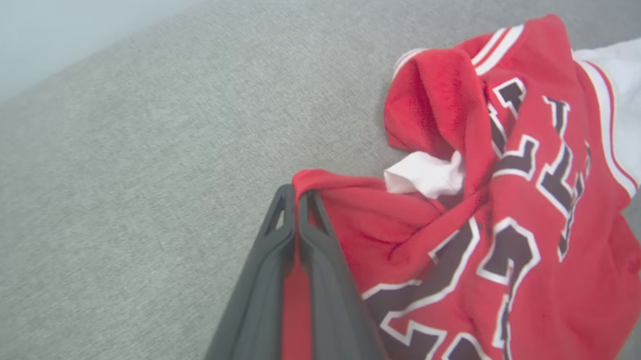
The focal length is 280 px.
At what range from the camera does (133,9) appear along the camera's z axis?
39.5 centimetres

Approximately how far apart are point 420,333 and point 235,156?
0.158m

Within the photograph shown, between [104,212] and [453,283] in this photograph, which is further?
[104,212]

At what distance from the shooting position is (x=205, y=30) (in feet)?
0.879

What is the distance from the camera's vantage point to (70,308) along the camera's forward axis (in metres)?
0.161

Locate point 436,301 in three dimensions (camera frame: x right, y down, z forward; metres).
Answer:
(0.047, 0.049, 0.115)

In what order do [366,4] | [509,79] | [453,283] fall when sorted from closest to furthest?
[453,283]
[509,79]
[366,4]

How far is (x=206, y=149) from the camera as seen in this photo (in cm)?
20.5

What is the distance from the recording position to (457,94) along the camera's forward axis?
160 millimetres

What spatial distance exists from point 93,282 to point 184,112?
137 mm

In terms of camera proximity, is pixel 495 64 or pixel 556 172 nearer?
pixel 556 172

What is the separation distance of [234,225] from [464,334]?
0.139 meters

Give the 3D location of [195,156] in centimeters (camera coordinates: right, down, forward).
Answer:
(-9.5, -1.8, 20.3)

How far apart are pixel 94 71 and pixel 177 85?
100 millimetres

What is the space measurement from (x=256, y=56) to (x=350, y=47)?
0.086 meters

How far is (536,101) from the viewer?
0.457 feet

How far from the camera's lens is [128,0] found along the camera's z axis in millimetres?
381

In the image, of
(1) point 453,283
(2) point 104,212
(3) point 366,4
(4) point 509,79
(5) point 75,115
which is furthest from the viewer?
(3) point 366,4

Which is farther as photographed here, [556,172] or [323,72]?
[323,72]

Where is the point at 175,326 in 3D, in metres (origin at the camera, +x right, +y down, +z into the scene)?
(-0.086, 0.087, 0.159)

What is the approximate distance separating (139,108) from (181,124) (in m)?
0.046

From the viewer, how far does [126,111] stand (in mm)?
223

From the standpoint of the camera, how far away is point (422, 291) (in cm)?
11.8
